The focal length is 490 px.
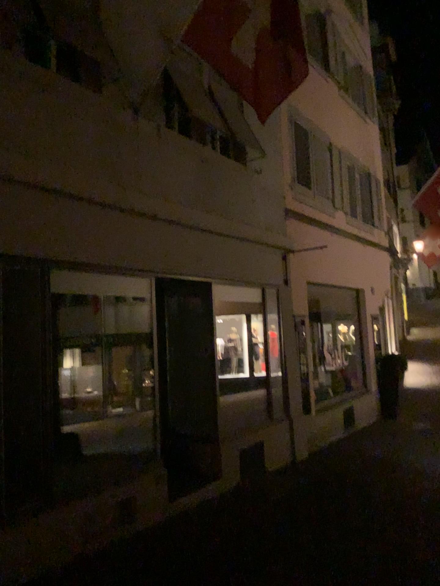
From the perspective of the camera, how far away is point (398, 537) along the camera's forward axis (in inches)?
167

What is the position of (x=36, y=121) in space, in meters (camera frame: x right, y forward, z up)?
(-1.43, 3.82, 1.30)

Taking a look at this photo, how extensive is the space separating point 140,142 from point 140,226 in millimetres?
886

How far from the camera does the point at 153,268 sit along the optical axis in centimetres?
484

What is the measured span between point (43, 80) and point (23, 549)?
3551 millimetres

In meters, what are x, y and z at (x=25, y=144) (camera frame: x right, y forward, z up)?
(-1.47, 3.70, 1.08)

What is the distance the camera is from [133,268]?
182 inches

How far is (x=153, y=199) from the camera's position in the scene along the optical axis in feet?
16.1

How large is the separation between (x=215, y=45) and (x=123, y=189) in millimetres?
1519

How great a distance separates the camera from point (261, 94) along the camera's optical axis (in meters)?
3.90

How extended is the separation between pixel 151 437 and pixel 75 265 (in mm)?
1808

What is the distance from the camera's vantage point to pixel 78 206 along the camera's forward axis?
4121 millimetres

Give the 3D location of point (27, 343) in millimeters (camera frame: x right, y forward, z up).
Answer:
(-1422, 3621, -422)

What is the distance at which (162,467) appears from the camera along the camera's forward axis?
15.3ft

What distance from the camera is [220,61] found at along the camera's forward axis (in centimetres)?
428

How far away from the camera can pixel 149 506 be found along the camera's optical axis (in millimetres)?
4488
